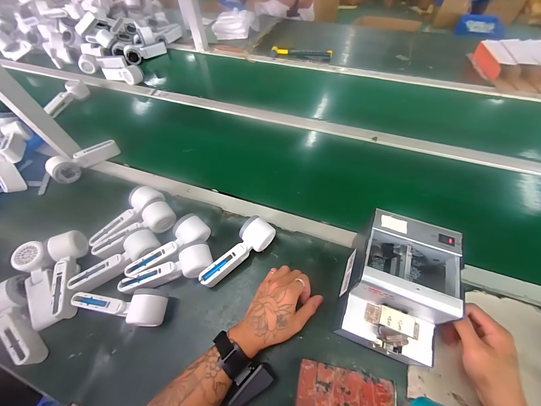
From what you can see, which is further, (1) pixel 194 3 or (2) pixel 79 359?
(1) pixel 194 3

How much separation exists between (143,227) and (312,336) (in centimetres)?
39.7

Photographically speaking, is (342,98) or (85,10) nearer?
(85,10)

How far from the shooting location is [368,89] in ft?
4.018

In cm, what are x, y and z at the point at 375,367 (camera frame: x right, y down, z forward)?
(17.3, 27.1, 38.7)

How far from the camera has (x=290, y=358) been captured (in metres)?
0.395

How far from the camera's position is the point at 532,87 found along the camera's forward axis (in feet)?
2.639

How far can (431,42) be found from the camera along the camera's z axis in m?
1.009

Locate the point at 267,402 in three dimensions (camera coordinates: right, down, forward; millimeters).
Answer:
(-5, 314, 370)

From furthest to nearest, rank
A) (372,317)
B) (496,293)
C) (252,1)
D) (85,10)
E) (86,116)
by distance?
(252,1) → (85,10) → (86,116) → (496,293) → (372,317)

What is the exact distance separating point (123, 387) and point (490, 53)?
1.383 metres

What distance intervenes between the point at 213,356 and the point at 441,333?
374 millimetres

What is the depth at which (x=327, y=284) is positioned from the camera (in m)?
0.451

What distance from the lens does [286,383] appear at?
14.89 inches

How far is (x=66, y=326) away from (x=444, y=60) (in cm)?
137.6

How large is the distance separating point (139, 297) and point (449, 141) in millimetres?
2237

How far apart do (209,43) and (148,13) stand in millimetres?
429

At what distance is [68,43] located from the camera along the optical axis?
941 millimetres

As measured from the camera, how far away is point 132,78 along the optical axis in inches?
33.11

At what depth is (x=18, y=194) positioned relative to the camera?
59.4 cm

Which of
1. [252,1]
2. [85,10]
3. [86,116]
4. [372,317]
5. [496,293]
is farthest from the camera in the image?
[252,1]

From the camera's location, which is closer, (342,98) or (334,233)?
(334,233)

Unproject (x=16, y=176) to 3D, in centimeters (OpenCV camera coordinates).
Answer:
(-64.6, -6.7, 59.7)
